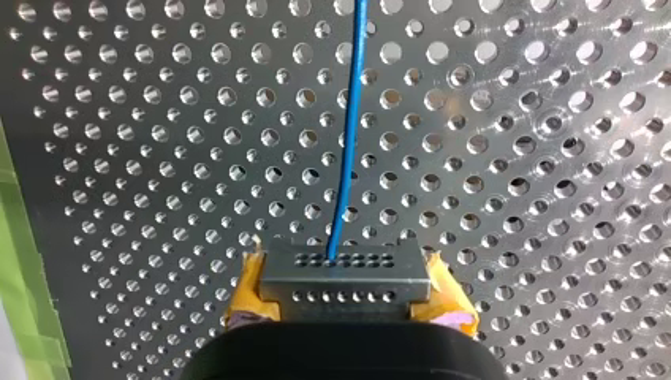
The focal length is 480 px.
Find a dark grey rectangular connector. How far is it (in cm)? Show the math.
Position in the image: (361, 287)
Edges: (261, 279), (429, 281)
Span in the image = sqrt((429 - 261)^2 + (281 - 279)^2) = 168 px
Real span: about 4.0 cm
Depth = focal length * real span / span in the image = 480 * 4.0 / 168 = 11.4 cm
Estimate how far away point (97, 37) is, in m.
0.235
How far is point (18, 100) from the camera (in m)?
0.259
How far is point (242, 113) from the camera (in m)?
0.236
